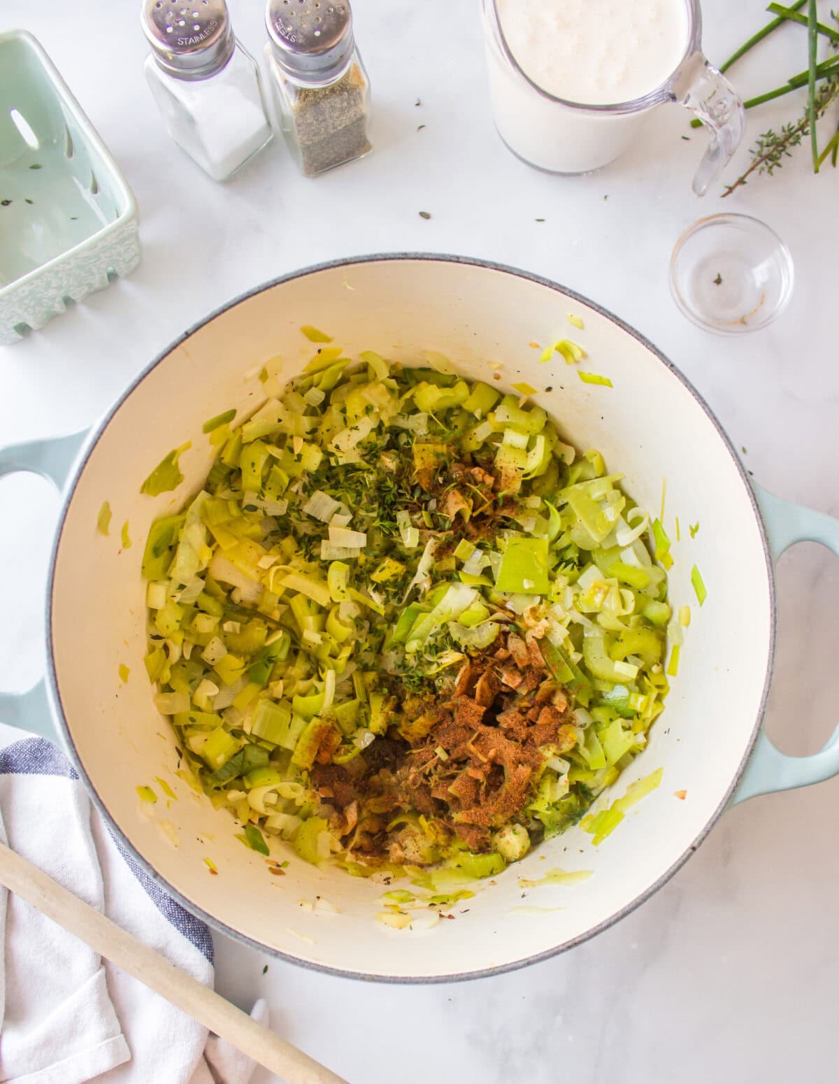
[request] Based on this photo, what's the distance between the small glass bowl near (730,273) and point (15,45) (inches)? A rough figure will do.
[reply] 12 in
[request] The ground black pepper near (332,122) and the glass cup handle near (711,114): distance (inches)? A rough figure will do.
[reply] 6 in
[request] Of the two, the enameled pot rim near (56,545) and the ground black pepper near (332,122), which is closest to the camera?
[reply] the enameled pot rim
